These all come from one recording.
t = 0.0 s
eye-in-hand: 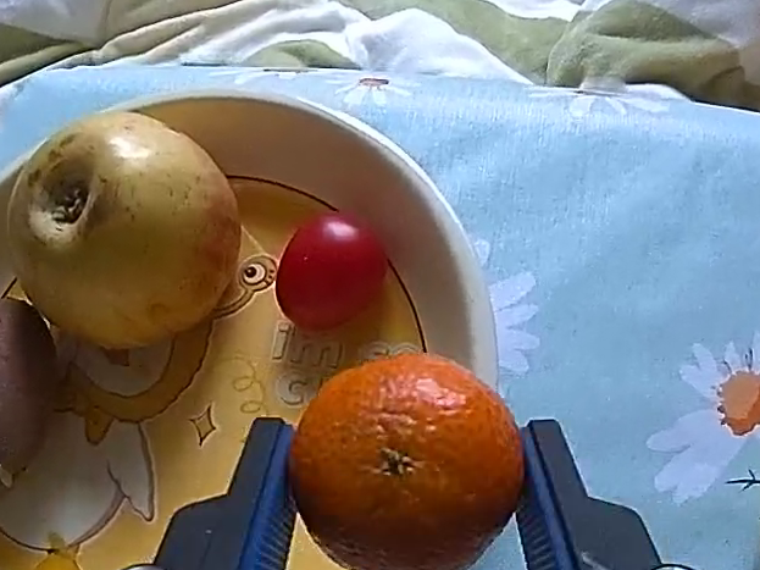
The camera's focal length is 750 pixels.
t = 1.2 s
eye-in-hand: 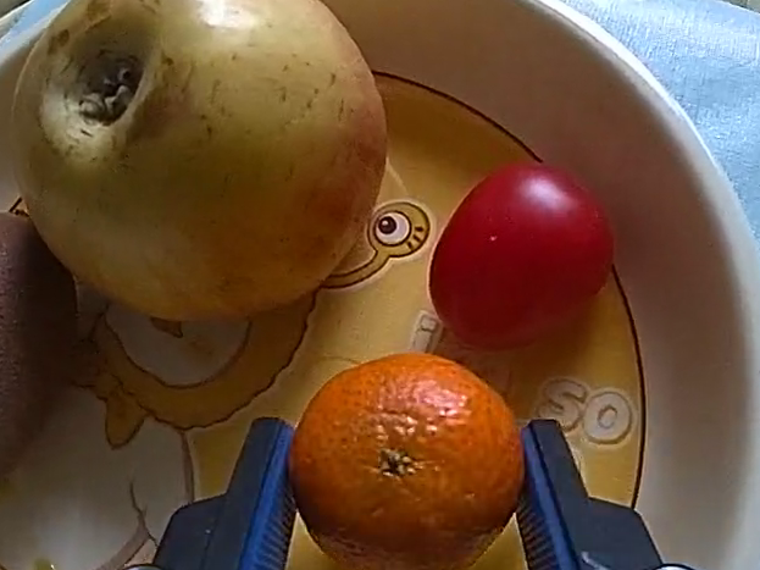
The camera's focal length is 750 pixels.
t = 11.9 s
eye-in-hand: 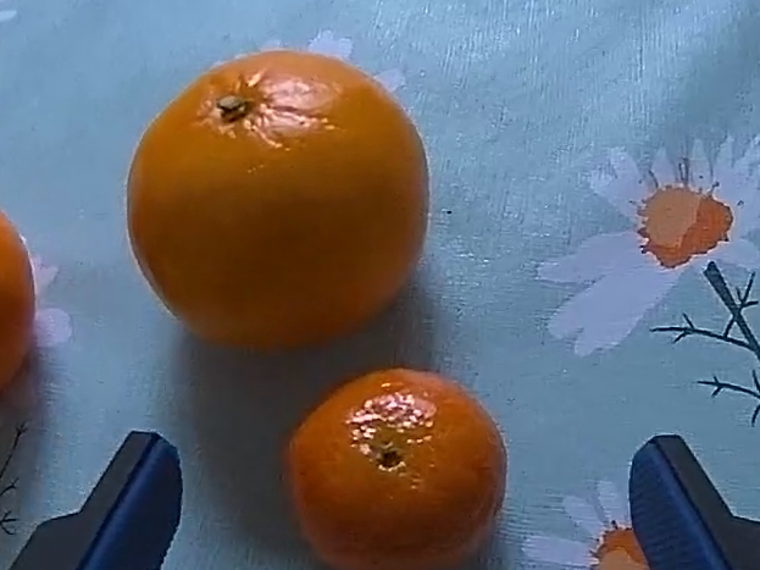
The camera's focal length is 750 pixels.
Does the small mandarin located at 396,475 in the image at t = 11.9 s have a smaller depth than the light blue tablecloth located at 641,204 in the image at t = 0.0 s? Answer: Yes
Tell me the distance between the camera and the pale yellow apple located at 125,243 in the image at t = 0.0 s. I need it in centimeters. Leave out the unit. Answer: 19.1
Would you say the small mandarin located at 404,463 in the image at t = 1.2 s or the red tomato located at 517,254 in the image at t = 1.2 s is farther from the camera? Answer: red tomato
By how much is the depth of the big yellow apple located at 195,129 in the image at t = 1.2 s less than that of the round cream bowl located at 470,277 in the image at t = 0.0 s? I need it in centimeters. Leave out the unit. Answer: 8.8
